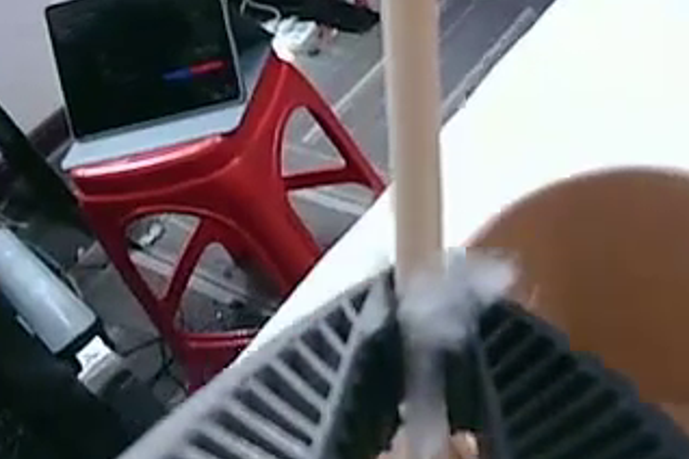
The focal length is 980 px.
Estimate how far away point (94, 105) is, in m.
1.257
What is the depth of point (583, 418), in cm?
10.2
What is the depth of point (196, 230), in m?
1.530
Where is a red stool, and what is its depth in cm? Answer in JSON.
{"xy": [228, 182], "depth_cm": 117.8}
